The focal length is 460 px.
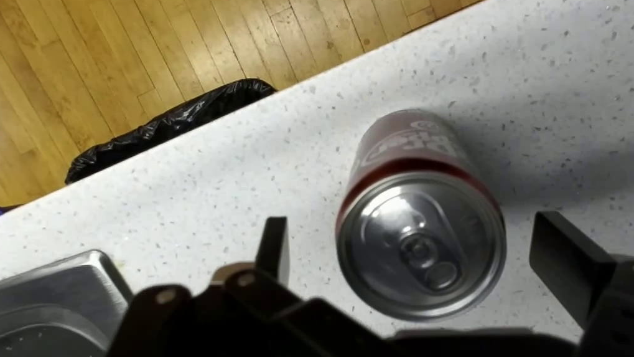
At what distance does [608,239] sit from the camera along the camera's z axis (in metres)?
0.237

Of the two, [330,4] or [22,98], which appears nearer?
[330,4]

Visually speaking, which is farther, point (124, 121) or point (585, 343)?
point (124, 121)

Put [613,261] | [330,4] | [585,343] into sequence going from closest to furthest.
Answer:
[585,343]
[613,261]
[330,4]

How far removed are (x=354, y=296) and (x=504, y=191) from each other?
10.5cm

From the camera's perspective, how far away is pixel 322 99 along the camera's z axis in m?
0.240

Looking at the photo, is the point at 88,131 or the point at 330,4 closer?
the point at 330,4

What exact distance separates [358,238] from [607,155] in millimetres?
156

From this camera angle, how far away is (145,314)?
10.2 cm

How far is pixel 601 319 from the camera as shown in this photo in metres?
0.089

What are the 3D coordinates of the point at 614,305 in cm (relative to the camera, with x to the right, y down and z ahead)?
(6.2, 2.7, 9.4)

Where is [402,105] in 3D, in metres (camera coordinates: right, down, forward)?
(0.044, -0.037, 0.234)

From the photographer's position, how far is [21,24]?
3.909 feet

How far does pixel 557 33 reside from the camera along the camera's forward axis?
0.697 feet

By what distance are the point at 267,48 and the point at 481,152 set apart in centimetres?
93.4

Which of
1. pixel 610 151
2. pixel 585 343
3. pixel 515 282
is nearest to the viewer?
pixel 585 343

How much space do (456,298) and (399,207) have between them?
3.6 centimetres

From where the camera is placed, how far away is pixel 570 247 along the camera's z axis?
0.435ft

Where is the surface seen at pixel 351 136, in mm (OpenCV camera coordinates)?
(19, -22, 243)

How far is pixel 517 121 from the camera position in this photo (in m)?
0.227

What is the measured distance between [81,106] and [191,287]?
3.658 ft

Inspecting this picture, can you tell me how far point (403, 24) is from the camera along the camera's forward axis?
1027 mm

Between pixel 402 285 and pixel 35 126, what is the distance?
138.6cm
